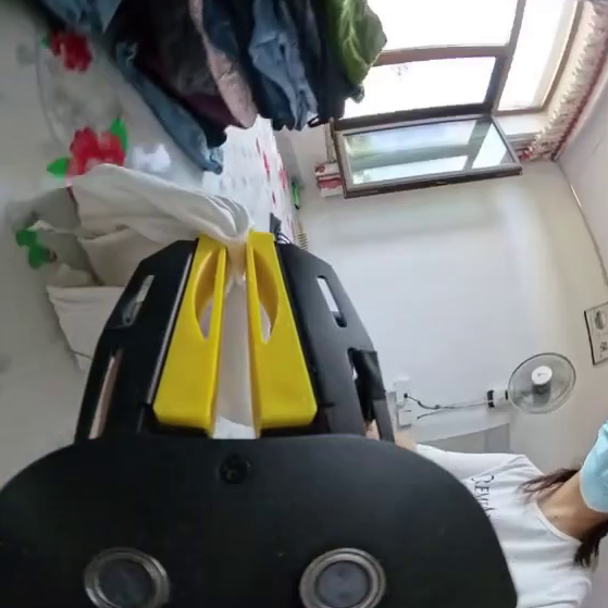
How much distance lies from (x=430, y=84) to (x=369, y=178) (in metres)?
0.929

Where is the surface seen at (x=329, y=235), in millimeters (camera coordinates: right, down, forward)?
(211, -545, 2453)

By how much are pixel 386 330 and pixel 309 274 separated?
2221 mm

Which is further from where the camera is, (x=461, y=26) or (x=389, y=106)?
(x=389, y=106)

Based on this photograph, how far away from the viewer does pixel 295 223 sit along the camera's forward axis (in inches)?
87.34

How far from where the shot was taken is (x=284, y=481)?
2.11 inches

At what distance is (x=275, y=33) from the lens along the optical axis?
0.930 feet

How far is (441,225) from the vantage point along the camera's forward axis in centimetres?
230.7

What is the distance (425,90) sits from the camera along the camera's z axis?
197.7cm

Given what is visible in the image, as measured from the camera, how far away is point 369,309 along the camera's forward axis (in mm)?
2285

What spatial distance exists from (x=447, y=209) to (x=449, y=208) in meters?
0.022

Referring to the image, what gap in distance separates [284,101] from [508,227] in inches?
97.86

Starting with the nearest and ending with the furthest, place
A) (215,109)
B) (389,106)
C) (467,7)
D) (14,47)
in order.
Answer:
(14,47), (215,109), (467,7), (389,106)

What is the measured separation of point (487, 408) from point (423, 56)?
98.57 inches

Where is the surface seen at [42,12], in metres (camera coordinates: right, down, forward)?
(-0.279, -0.310, 0.143)

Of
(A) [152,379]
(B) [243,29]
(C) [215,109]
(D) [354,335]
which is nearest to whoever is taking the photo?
(A) [152,379]

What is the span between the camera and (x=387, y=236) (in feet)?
7.758

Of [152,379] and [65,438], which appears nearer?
[152,379]

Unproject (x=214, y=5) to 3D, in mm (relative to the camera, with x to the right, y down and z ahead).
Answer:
(-95, -368, 249)

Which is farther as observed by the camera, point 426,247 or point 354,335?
point 426,247

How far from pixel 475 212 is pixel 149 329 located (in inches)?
107.82

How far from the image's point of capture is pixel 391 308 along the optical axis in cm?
225.8

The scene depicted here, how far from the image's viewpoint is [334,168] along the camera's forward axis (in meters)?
2.245
